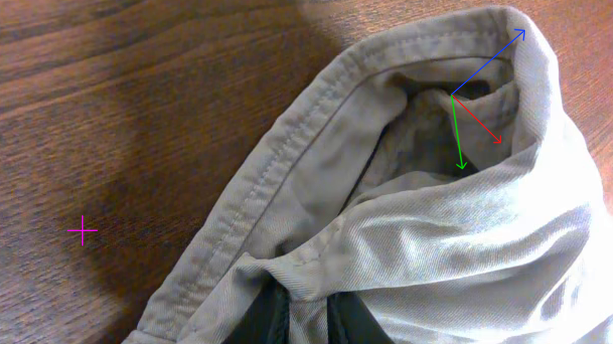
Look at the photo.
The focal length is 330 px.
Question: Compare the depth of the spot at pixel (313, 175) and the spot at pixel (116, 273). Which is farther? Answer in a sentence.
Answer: For the spot at pixel (313, 175) versus the spot at pixel (116, 273), the deeper object is the spot at pixel (313, 175).

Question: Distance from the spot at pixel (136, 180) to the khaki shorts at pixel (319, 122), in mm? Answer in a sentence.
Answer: A straight line from the khaki shorts at pixel (319, 122) to the spot at pixel (136, 180) would be 60 millimetres long.

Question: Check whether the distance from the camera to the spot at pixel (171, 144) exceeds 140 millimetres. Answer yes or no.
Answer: No.

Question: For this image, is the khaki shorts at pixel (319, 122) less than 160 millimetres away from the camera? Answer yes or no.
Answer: Yes.

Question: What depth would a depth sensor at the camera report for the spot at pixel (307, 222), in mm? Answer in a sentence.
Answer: The z-distance from the camera to the spot at pixel (307, 222) is 117 millimetres.

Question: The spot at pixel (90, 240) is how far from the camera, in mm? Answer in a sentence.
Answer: The z-distance from the camera to the spot at pixel (90, 240) is 89 millimetres.

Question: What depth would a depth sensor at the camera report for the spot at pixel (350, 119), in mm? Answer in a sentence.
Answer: The spot at pixel (350, 119) sits 118 millimetres from the camera.

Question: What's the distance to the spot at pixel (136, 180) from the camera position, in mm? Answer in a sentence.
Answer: In this image, the depth of the spot at pixel (136, 180) is roughly 92 millimetres.

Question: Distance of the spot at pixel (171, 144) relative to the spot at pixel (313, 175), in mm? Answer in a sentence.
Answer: Measured in 3D, the distance from the spot at pixel (313, 175) to the spot at pixel (171, 144) is 47 millimetres.

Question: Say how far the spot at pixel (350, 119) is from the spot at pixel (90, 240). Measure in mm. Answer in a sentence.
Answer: The estimated distance from the spot at pixel (90, 240) to the spot at pixel (350, 119) is 89 millimetres.

